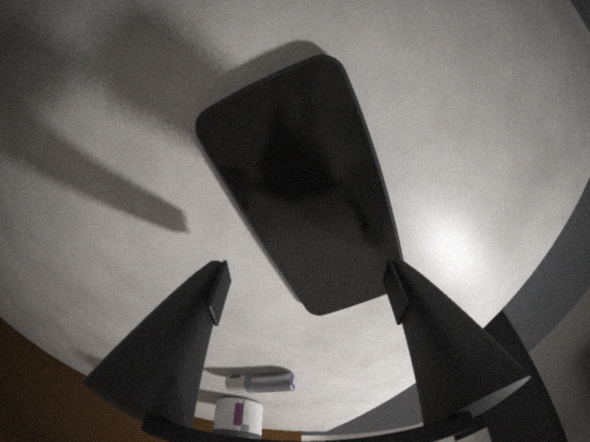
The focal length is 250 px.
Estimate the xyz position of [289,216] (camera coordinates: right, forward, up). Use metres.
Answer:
(-0.002, 0.117, 0.002)

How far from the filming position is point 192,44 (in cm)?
8.1

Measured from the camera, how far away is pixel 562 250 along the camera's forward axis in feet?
3.758

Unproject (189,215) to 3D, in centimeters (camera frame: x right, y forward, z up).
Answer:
(-5.7, 12.5, 0.3)

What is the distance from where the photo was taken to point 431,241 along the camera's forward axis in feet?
0.448

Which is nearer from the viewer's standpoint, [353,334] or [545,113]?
[545,113]

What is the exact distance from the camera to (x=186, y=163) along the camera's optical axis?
0.110 metres

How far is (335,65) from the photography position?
8.2 centimetres

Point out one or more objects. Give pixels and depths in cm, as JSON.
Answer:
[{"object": "battery", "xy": [260, 382], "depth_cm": 20.7}, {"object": "phone", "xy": [307, 180], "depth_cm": 10.7}, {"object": "can", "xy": [238, 417], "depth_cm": 23.7}]

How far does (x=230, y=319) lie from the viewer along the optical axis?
17.1cm

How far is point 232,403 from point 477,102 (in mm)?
380

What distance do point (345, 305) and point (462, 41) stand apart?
16.5 centimetres

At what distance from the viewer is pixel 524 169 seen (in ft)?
0.360

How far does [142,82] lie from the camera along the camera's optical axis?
3.44 inches

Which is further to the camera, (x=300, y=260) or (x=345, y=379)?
(x=345, y=379)

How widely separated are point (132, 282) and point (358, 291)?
0.524 feet

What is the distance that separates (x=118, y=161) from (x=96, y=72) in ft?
0.168

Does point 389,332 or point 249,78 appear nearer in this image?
point 249,78
